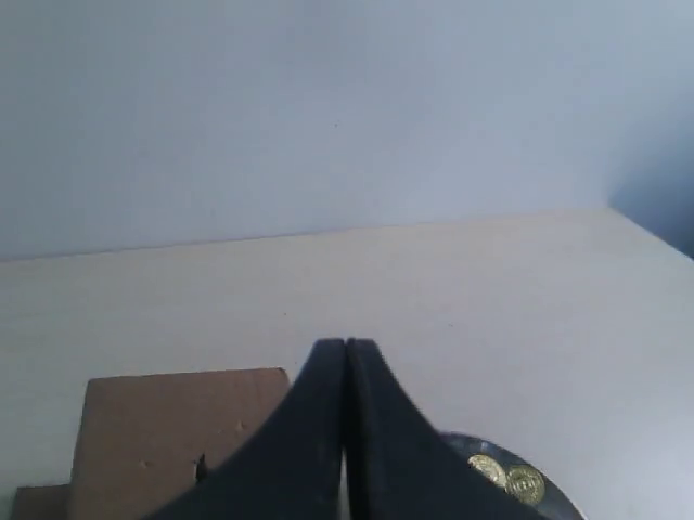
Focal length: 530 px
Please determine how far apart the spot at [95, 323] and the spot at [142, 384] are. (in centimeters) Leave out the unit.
21.7
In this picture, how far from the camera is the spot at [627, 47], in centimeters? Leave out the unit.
80.0
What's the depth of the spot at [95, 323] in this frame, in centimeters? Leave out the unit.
53.3
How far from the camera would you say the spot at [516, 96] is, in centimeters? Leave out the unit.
76.4
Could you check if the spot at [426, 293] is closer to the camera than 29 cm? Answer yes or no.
No.
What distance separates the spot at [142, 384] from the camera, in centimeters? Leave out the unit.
34.9
